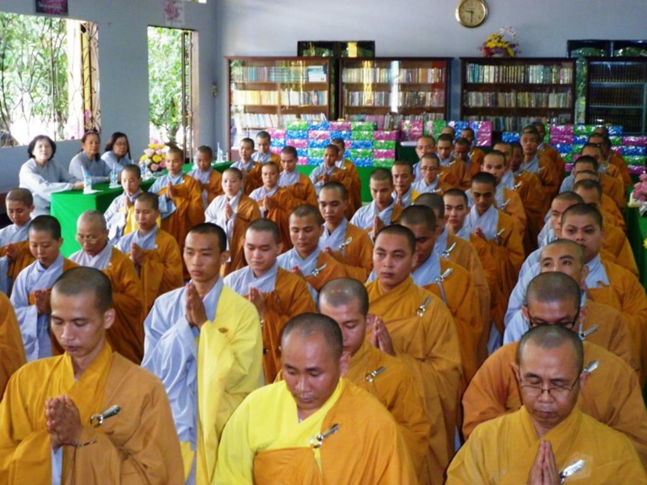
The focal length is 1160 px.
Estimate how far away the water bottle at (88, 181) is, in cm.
1020.0
